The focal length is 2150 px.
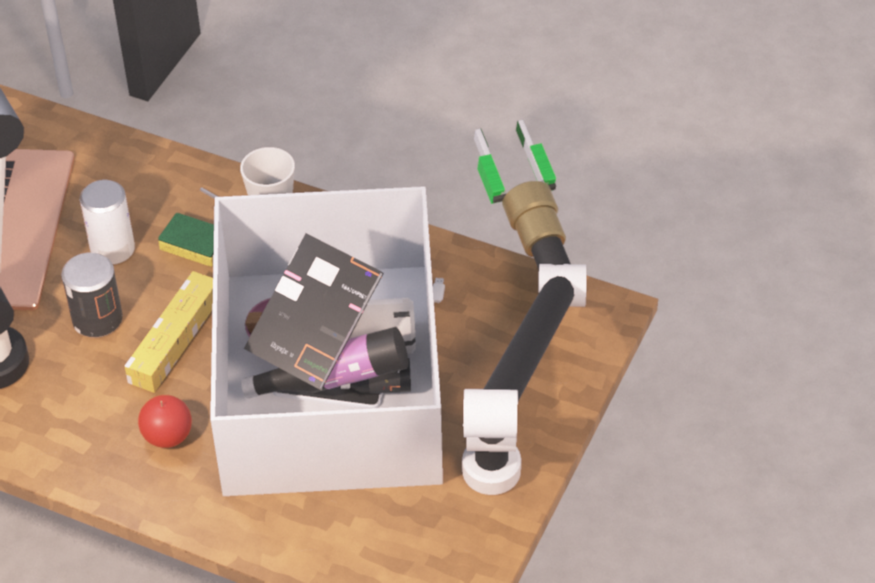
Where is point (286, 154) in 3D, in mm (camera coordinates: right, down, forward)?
(-226, -205, 3212)

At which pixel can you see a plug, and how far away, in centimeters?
(438, 290), 315.2 centimeters

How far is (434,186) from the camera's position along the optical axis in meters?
4.309

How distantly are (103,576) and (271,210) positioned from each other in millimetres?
942

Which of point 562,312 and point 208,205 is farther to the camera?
point 208,205

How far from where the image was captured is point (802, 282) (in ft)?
13.534

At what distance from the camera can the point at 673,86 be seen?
176.62 inches

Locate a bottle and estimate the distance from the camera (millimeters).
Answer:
(347, 368), 2939 millimeters

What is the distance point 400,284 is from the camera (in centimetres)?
316.7

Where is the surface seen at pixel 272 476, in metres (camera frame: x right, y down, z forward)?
(-0.222, 0.250, 2.900)

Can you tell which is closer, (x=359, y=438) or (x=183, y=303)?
(x=359, y=438)

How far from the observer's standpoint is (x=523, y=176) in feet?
14.183

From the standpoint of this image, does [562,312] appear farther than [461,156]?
No

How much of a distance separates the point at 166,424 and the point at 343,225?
1.326 feet

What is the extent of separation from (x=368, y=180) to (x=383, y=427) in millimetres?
1546

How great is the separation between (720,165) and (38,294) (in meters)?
1.671

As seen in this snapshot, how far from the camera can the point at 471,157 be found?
14.306ft

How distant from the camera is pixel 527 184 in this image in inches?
121.88

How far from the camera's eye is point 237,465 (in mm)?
2877
